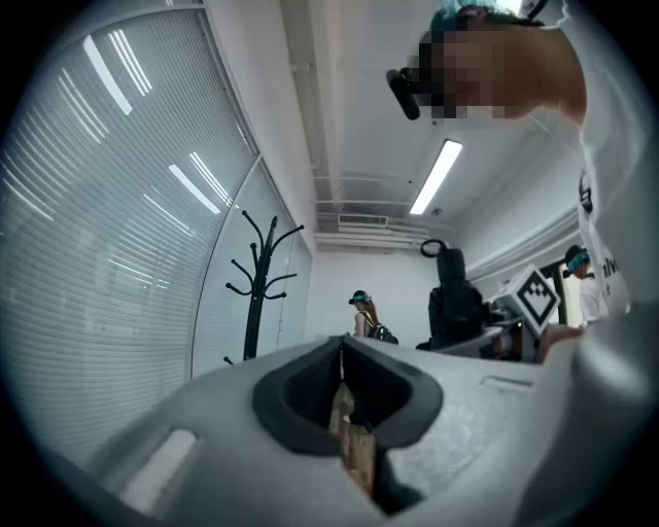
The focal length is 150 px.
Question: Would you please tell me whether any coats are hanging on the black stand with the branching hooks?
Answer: No, its hooks are empty.

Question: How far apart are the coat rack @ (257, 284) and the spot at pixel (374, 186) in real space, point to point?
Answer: About 277 centimetres

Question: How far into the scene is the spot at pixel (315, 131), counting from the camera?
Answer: About 192 centimetres

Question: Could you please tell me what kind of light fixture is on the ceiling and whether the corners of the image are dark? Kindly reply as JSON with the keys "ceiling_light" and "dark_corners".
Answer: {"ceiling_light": "long, bright white strip light", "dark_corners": true}

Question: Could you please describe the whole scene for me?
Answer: This is a wide-angle view of a white indoor room, with dark gripper jaws holding a wooden-looking piece in the foreground. A person with a blurred face leans in at the upper right, and two more people wearing headgear are in the background. There is also a black stand with hooks beside a wall of panels with blinds, and a white box bearing a black-and-white square marker on the right.

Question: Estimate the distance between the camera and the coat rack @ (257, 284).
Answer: About 69 centimetres

